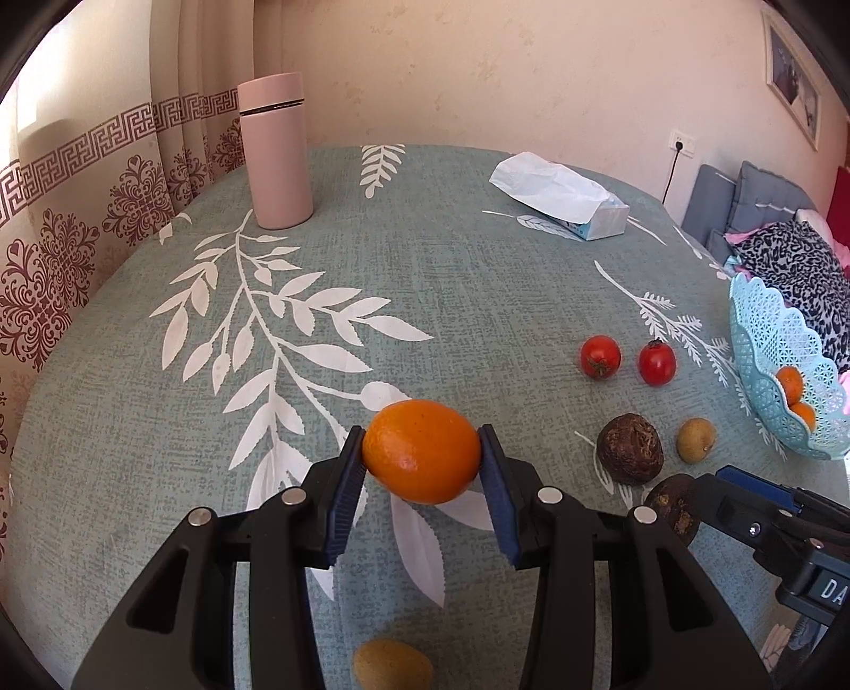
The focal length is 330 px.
Query: For reaching the tissue box seen at x=609, y=219, does the orange seen at x=420, y=446 go up or down in the picture?
Result: up
Query: Direction check: does moving the pink bottle to the tissue box seen at x=609, y=219 mean going left or right in the image?
Result: right
Query: Which side of the image would the orange seen at x=420, y=446 move toward on its way to the pink bottle, the left or the right?
Result: left
Query: The tissue box seen at x=609, y=219 stays put while the orange seen at x=420, y=446 is moved to it. Is that move closer to the camera or farther from the camera?
Result: farther
Query: In this photo, which way must the orange seen at x=420, y=446 travel vertically to reach the pink bottle: up or down?
Result: up
Query: The pink bottle is the goal; which way does the orange seen at x=420, y=446 move relative to the camera: farther or closer?
Result: farther
Query: Hey, can you tell me if the orange seen at x=420, y=446 is narrower than 8 cm? True or false?
Result: true
